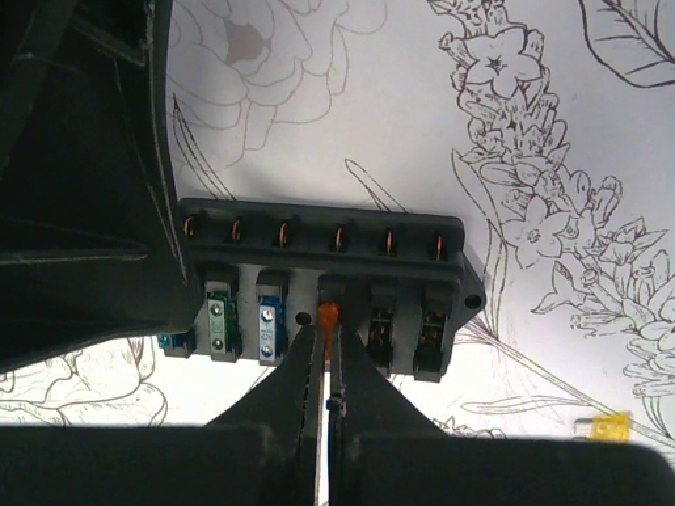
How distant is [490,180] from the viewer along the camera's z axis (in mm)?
159

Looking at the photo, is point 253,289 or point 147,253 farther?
point 253,289

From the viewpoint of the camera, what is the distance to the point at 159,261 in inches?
4.96

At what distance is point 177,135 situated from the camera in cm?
16.3

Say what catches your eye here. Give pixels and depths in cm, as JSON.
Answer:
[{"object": "fuse box", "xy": [323, 272], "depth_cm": 14.9}, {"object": "orange fuse", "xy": [329, 313], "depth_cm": 14.8}]

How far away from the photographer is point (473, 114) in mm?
152

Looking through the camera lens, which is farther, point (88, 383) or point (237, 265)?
point (88, 383)

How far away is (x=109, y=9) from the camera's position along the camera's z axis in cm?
8.1

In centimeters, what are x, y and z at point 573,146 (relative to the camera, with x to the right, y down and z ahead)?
(6.9, -3.1, 15.3)

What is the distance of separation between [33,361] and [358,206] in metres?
0.101

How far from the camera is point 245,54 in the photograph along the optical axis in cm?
15.1

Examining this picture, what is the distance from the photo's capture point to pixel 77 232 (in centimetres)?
10.4

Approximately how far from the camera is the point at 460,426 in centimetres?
20.1

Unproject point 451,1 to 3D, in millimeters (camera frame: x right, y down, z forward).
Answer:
(31, -67, 140)

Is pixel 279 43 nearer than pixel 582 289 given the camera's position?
Yes

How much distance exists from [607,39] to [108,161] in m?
0.130

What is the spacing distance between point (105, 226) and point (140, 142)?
0.020 metres

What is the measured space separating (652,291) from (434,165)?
3.33 inches
